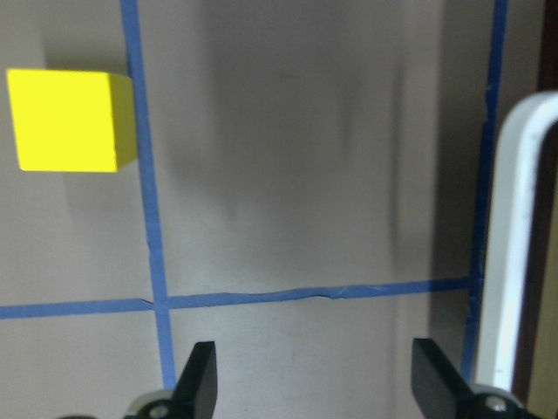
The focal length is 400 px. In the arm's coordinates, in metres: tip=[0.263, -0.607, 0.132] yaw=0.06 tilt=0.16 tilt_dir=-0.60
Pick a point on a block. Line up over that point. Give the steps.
Block: pixel (72, 117)
Where the gripper would land: (275, 251)
Offset right in the picture ≈ -0.108 m
Offset up in the picture ≈ 0.097 m
Picture right, in the arm's axes = (cos(yaw), sin(yaw)) = (cos(0.06), sin(0.06)) = (0.998, 0.060)
Picture up, in the arm's axes = (-sin(yaw), cos(yaw)) = (-0.060, 0.998)
Move = offset right * picture right + offset up * picture up = -0.108 * (0.998, 0.060) + 0.097 * (-0.060, 0.998) = (-0.114, 0.090) m
Target = tip + move = (0.263, -0.607) + (-0.114, 0.090) = (0.149, -0.517) m
Distance to move = sqrt((-0.114)^2 + 0.090^2) = 0.145 m
Lined up before moving (within 0.02 m)? 0.145 >= 0.02, so no
